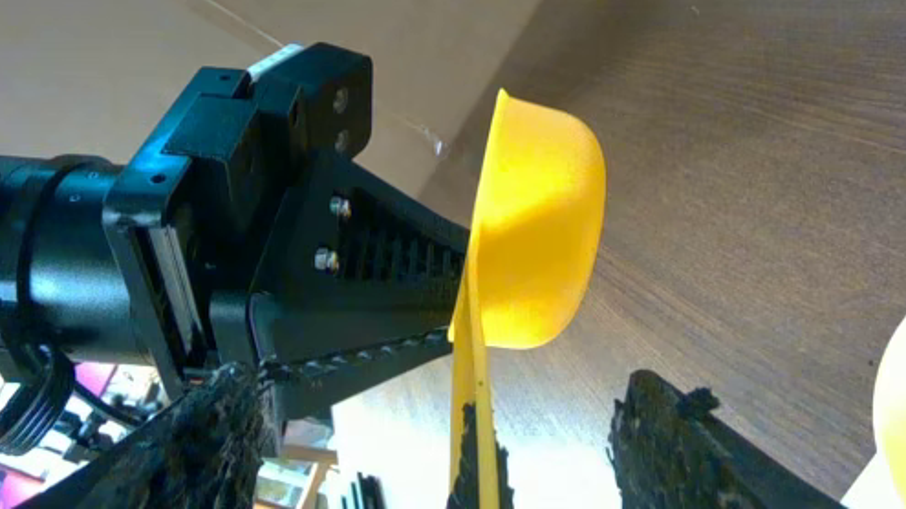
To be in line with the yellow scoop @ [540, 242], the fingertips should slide 2 cm right.
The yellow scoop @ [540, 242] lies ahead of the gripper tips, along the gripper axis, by 5 cm.
